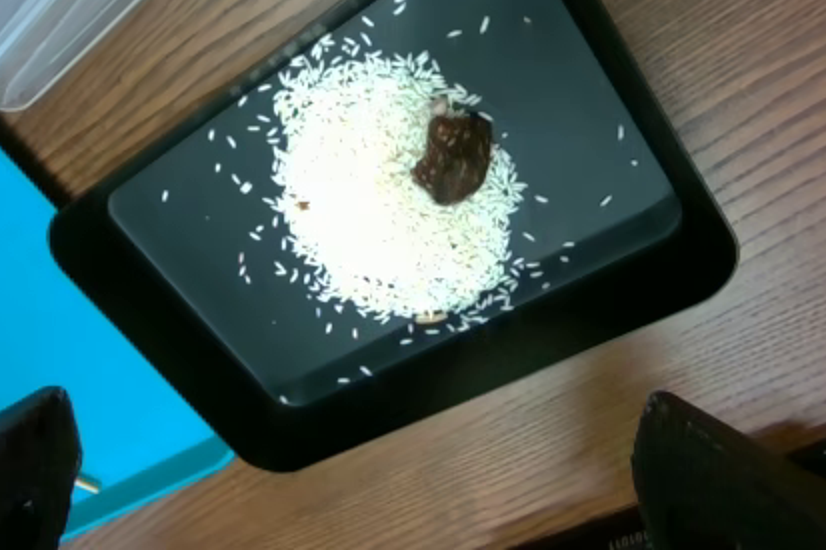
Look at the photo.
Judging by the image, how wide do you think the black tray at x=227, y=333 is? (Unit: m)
0.194 metres
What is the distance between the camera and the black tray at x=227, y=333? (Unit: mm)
373 millimetres
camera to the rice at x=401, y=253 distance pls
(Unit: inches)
13.0 inches
